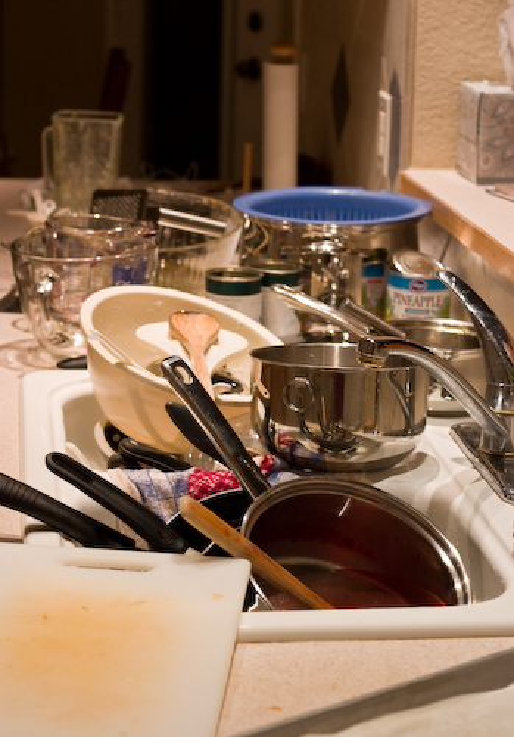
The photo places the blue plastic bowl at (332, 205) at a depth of 1.91m.
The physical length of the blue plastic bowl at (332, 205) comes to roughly 0.29m.
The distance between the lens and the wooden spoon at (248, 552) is 1.07m.
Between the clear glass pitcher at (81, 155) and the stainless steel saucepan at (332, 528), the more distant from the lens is the clear glass pitcher.
